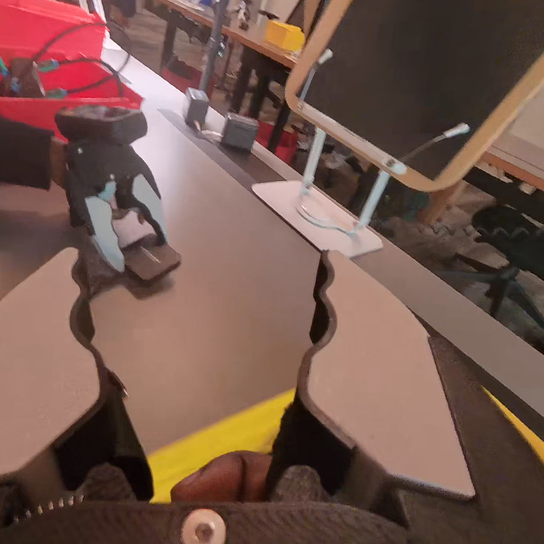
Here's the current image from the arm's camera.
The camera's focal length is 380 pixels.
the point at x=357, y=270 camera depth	4.7 in
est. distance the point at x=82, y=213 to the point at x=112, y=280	3.3 in
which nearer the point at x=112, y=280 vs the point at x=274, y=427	the point at x=274, y=427
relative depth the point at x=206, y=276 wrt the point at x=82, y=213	4.4 in
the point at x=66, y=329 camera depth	3.2 in
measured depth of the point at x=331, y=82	25.1 in
